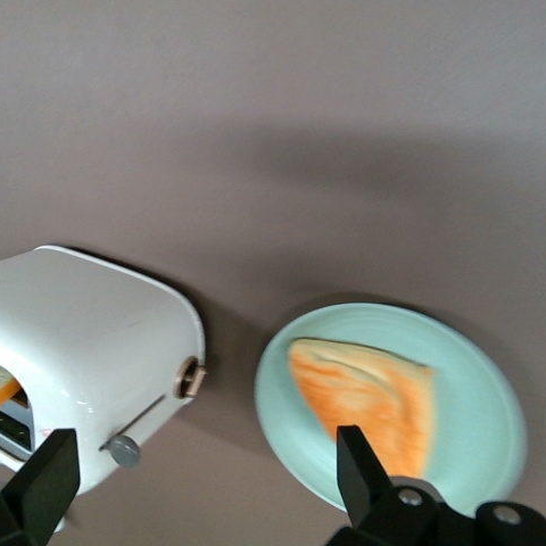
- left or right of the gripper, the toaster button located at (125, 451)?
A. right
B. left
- B.
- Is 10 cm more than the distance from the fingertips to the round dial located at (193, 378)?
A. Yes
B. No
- B.
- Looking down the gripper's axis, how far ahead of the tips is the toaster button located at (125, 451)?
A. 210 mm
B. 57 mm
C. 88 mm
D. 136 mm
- D.
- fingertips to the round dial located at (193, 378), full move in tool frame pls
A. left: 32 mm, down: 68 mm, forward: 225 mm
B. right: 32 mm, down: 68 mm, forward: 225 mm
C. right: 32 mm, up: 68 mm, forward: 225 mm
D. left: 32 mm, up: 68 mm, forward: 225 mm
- A.
